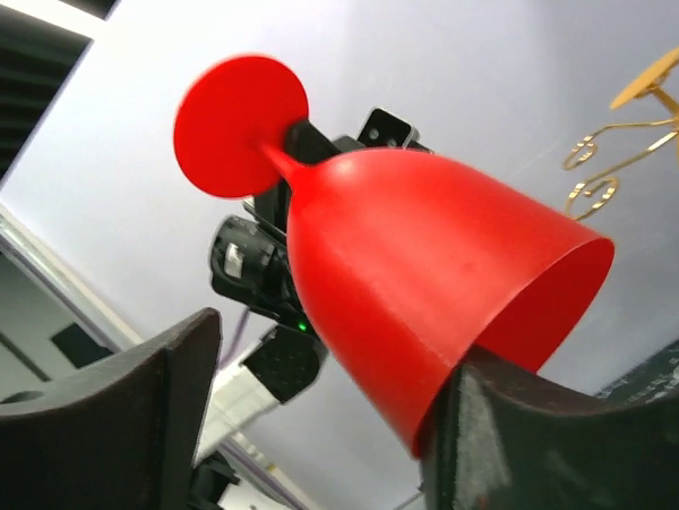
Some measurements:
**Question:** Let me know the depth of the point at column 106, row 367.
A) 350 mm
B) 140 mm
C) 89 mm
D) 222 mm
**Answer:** C)

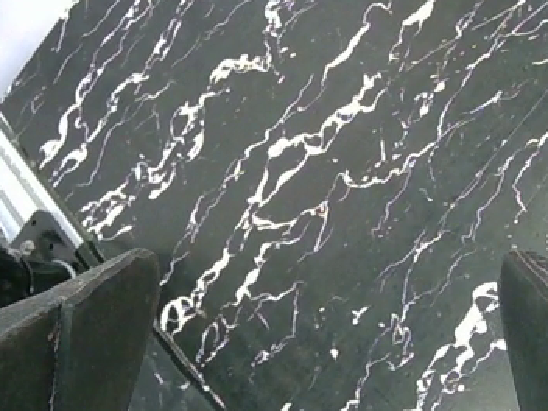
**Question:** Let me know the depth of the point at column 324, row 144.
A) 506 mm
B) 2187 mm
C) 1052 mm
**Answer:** A)

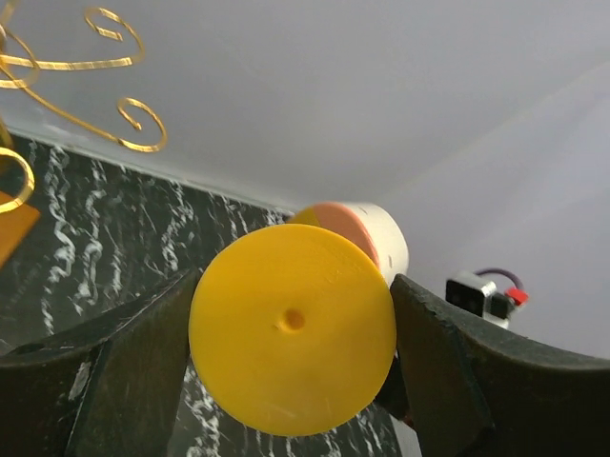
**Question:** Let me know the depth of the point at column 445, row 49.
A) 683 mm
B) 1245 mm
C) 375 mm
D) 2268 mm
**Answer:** A)

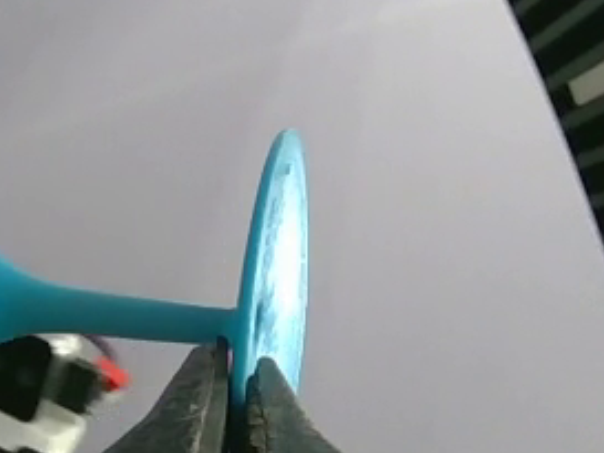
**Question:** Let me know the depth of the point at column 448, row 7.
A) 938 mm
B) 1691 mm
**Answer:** A)

